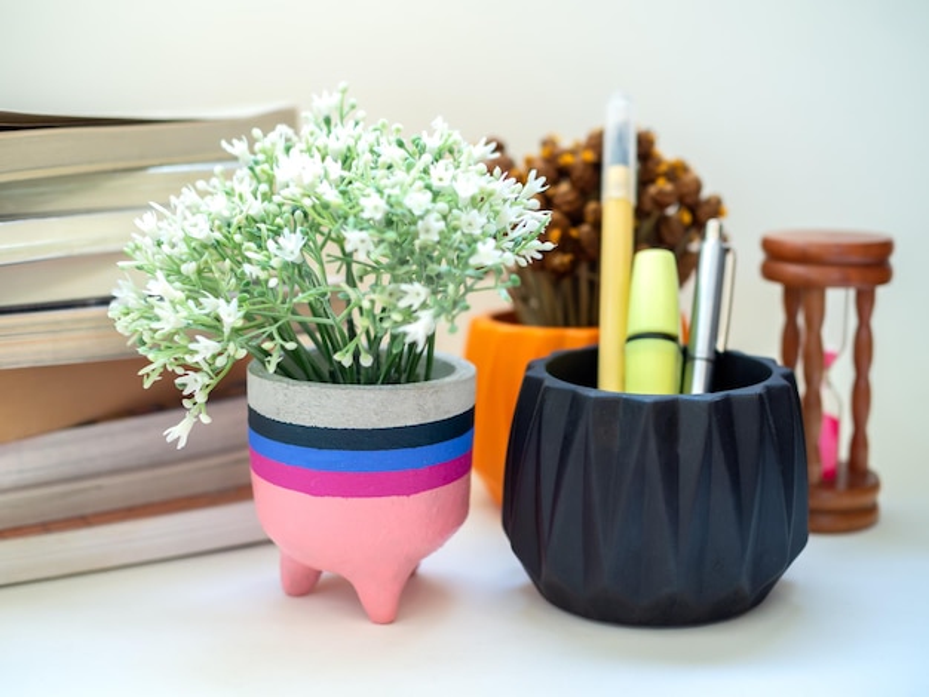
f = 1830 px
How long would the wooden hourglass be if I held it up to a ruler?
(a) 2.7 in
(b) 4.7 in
b
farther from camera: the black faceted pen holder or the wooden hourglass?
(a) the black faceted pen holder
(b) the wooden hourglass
b
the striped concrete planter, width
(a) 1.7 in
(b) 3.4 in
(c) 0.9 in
b
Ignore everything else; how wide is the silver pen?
0.5 in
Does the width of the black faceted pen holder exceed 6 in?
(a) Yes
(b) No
b
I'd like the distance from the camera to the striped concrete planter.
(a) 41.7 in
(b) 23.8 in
b
